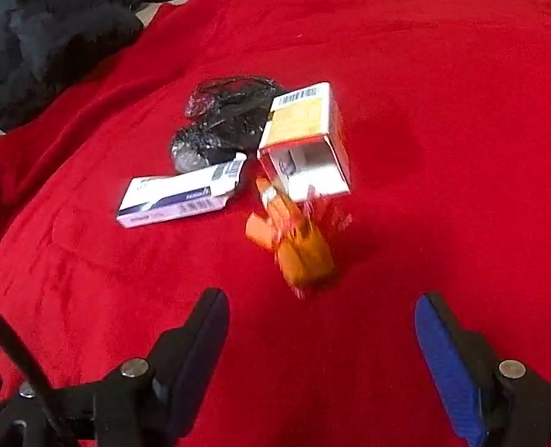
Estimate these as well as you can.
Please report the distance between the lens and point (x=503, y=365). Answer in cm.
7.4 cm
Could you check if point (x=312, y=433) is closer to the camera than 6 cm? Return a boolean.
false
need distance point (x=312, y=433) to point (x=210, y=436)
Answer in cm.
5.4 cm
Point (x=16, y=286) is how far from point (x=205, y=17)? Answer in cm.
49.1 cm
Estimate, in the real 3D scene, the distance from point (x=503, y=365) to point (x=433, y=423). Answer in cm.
8.4 cm
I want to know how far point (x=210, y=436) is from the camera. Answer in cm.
17.0 cm
